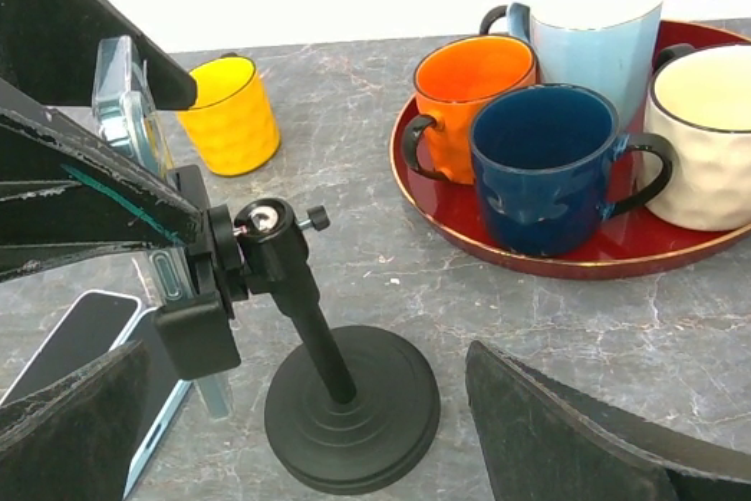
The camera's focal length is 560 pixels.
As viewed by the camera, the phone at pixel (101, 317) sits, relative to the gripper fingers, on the left.
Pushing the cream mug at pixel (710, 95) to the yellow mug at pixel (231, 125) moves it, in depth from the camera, farther
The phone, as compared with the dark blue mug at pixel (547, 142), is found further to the left in the image.
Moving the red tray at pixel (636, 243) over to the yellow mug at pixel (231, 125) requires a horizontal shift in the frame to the left.
